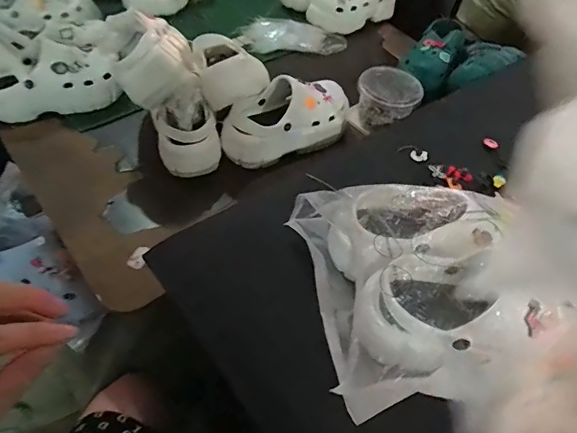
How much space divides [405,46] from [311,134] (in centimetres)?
49.8

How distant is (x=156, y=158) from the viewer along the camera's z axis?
30.30 inches

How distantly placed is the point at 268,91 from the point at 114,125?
303 millimetres

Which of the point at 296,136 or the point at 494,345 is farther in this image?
the point at 296,136

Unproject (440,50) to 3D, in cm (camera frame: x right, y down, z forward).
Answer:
(32.9, -36.0, 94.0)

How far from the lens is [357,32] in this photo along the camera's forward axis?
3.658 feet

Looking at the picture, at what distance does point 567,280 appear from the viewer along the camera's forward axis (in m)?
0.25

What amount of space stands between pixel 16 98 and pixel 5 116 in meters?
0.05

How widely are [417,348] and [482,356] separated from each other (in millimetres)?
60

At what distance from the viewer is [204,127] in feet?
2.37

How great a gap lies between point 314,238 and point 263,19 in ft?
2.29

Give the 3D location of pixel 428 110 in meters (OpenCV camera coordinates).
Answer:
(0.248, -0.188, 0.772)

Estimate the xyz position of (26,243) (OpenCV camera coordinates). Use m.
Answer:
(-0.423, 0.043, 0.720)

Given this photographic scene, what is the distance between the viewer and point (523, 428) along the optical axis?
28.0 cm

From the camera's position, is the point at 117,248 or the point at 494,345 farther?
the point at 117,248

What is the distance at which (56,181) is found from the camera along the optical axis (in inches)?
31.37

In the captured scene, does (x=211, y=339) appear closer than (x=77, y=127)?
Yes

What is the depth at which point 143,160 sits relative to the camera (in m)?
0.77

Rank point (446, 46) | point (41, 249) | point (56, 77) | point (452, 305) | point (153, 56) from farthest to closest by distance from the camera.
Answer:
point (446, 46), point (56, 77), point (41, 249), point (153, 56), point (452, 305)

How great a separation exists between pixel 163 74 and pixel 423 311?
519mm

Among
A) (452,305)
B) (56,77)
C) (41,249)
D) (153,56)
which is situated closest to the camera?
(452,305)

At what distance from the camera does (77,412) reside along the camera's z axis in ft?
2.22

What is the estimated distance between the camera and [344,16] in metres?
1.11
